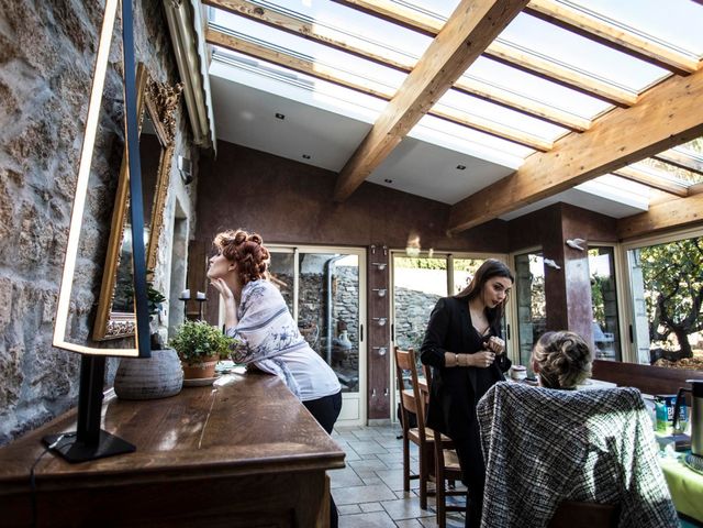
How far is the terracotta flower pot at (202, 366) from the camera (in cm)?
157.2
